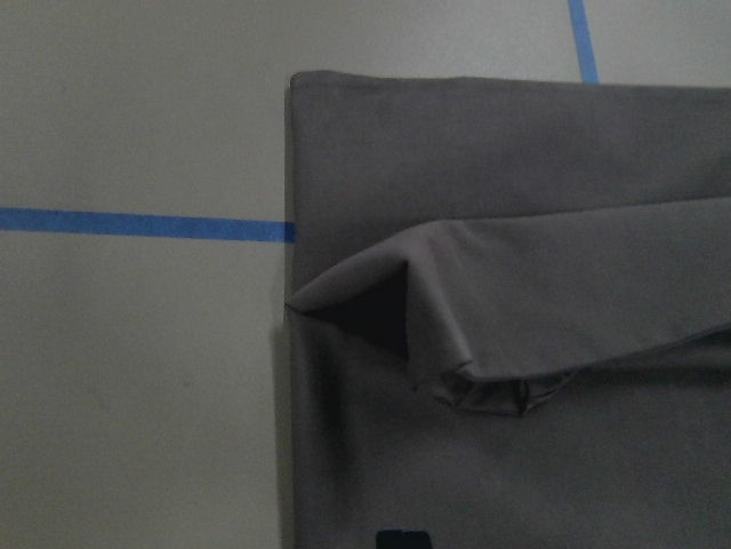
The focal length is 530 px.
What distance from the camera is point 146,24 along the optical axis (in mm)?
259

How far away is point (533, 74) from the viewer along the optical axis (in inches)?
11.12

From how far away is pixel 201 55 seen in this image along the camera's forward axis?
258mm

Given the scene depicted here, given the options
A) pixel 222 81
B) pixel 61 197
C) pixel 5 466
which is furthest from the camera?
pixel 222 81

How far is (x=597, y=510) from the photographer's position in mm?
218

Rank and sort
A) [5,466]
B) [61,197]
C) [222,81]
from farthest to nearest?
1. [222,81]
2. [61,197]
3. [5,466]

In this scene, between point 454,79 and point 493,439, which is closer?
point 493,439

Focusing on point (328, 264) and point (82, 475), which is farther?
point (328, 264)

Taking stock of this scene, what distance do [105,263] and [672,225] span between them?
0.842 ft

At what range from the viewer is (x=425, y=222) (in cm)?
24.6

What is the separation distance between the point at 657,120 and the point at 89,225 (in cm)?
28.6

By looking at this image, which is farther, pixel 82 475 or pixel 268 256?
pixel 268 256

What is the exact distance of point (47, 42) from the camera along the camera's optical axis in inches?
9.81

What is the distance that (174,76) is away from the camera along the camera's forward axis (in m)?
0.252

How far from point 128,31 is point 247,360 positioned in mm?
172

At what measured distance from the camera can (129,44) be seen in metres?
0.255

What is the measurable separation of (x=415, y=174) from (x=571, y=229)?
0.077 m

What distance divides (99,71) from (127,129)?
3.4cm

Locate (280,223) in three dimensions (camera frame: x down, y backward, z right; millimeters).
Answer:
(-24, -237, -38)

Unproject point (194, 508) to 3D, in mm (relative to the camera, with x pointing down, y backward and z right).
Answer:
(85, -197, -63)

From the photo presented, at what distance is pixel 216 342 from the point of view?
8.54 inches

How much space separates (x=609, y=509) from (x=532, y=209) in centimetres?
13.5

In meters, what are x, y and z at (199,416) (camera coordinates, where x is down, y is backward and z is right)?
(0.054, -0.207, -0.065)
